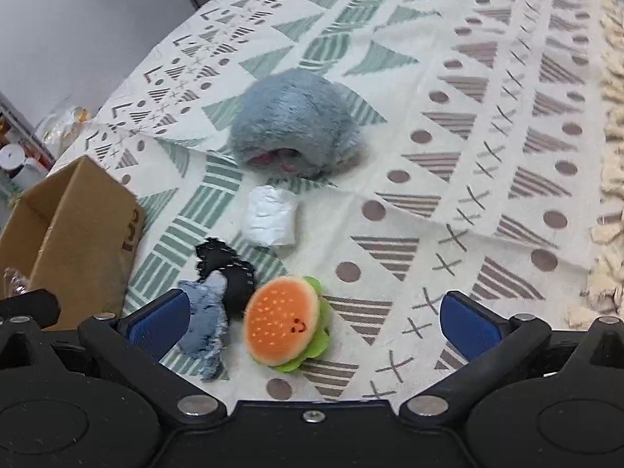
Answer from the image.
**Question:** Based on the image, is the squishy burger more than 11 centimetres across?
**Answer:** no

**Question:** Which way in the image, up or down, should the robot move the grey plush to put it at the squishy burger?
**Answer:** down

